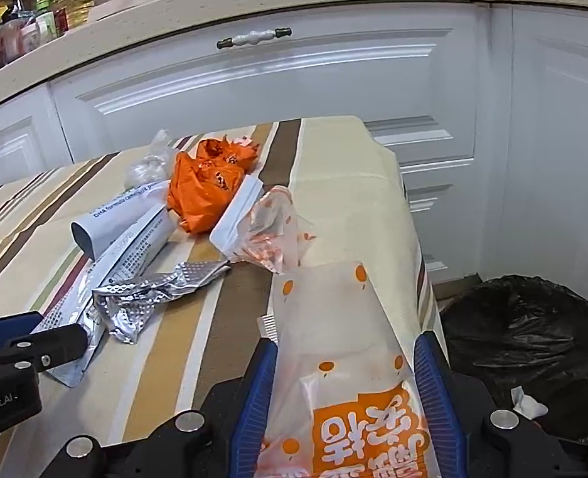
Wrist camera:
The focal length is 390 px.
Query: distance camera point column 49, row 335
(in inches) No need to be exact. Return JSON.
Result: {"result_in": 6}
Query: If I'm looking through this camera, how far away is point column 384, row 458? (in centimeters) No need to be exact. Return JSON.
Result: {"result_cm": 10}
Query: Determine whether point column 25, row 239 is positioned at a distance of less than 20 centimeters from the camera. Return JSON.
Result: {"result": false}
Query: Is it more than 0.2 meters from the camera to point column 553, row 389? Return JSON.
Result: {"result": true}
